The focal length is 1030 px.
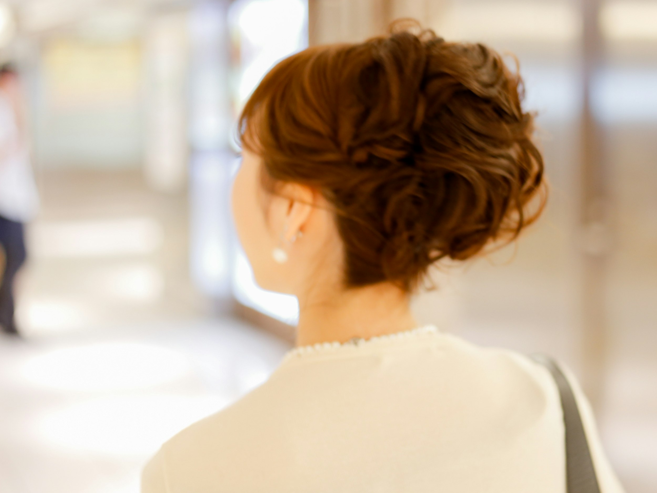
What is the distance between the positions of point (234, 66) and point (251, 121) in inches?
296

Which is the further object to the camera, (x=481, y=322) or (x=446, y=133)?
(x=481, y=322)

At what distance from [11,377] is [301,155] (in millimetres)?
6272

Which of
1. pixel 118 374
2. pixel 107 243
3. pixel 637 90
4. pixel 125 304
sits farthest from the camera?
pixel 107 243

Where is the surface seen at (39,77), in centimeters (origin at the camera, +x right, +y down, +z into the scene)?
(-389, -228, 1419)

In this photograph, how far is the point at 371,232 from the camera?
3.09ft

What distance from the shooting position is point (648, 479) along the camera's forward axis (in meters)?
4.14

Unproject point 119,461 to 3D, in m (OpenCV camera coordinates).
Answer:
(-1.01, 1.04, 5.12)

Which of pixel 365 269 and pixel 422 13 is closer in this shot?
pixel 365 269

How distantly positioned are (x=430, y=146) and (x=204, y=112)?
784 centimetres

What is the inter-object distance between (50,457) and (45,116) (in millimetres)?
11189

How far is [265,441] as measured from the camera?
882mm

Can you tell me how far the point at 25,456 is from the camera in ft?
17.2

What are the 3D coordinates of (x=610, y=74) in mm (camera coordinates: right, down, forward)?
(1173, -717, 4215)

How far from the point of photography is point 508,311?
4932 mm

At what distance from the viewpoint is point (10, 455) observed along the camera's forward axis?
207 inches

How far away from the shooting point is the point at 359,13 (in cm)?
645

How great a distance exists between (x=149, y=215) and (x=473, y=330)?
8.74 m

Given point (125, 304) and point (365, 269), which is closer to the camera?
point (365, 269)

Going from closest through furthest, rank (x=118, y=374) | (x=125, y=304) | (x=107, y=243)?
1. (x=118, y=374)
2. (x=125, y=304)
3. (x=107, y=243)

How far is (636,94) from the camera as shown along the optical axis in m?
4.07

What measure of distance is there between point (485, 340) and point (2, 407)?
285cm

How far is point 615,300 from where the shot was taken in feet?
14.1
